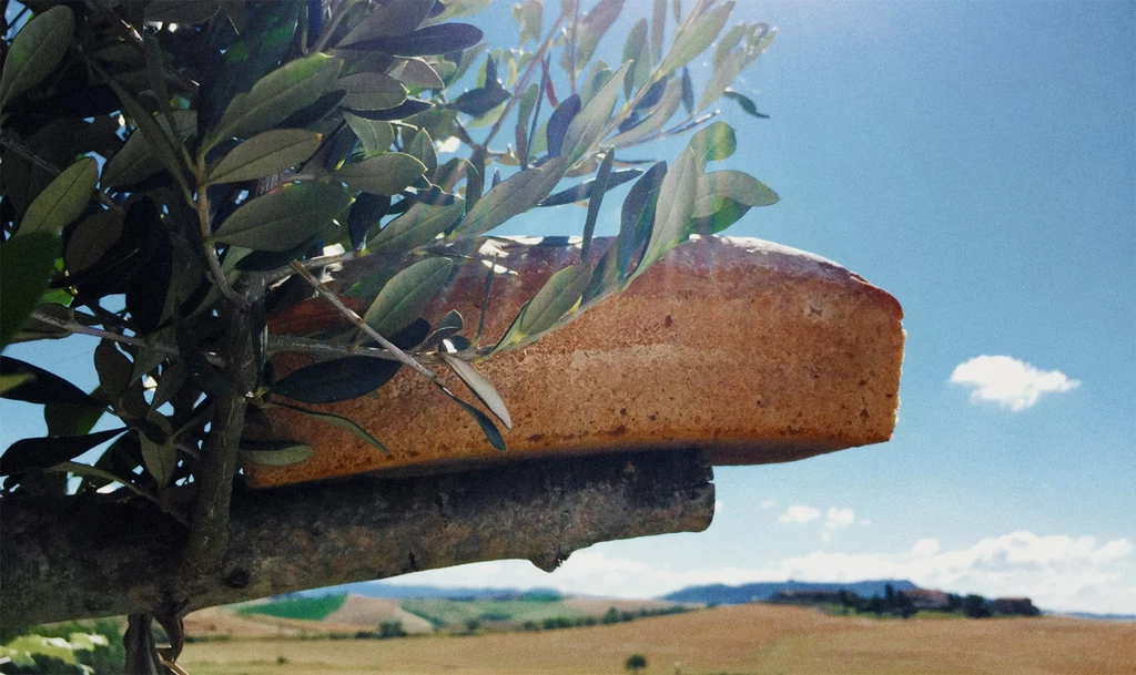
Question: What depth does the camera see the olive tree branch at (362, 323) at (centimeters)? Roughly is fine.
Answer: The range from the camera to the olive tree branch at (362, 323) is 46 cm.

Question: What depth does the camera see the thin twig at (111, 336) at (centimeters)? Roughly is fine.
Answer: The range from the camera to the thin twig at (111, 336) is 45 cm.

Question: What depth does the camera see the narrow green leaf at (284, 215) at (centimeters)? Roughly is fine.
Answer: The range from the camera to the narrow green leaf at (284, 215) is 41 cm.

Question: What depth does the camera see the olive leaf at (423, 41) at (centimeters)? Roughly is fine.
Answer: The range from the camera to the olive leaf at (423, 41) is 48 cm.

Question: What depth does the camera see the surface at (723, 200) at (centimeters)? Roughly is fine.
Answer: The range from the camera to the surface at (723, 200) is 47 cm.

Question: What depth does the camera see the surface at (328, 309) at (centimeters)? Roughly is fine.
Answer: The range from the camera to the surface at (328, 309) is 53 cm.

